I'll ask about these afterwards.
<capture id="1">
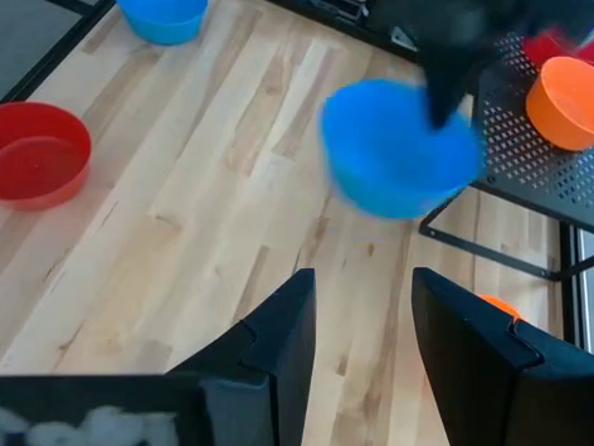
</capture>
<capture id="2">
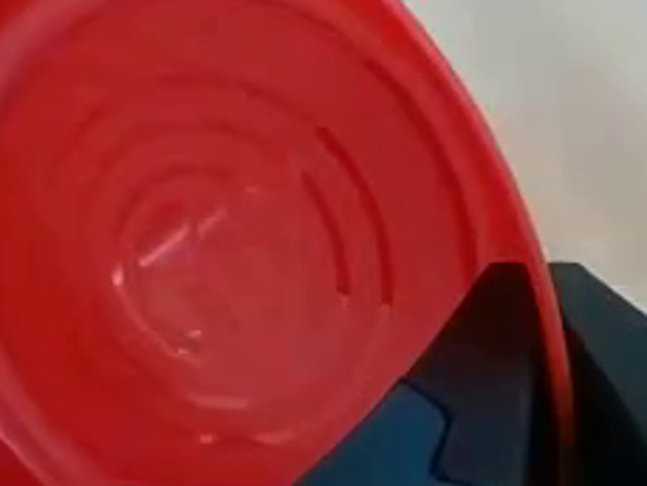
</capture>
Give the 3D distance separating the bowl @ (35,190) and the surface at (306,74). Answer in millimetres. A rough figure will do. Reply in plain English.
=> The bowl @ (35,190) and the surface at (306,74) sit about 47 mm from each other.
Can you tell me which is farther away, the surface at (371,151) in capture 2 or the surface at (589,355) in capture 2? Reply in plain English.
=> Ranking the surface at (371,151) in capture 2 and the surface at (589,355) in capture 2 by depth, the farther comes out as the surface at (371,151) in capture 2.
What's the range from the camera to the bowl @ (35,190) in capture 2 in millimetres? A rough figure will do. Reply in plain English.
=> The photo places the bowl @ (35,190) in capture 2 at a depth of 147 mm.
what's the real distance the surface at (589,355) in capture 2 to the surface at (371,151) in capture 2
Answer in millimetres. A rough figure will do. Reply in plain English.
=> The distance from the surface at (589,355) in capture 2 to the surface at (371,151) in capture 2 is 55 mm.
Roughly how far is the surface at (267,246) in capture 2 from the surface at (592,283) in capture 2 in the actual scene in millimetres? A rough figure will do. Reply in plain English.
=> The Euclidean distance from the surface at (267,246) in capture 2 to the surface at (592,283) in capture 2 measures 56 mm.
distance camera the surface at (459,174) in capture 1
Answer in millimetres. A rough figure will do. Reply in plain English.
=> The depth of the surface at (459,174) in capture 1 is 300 mm.
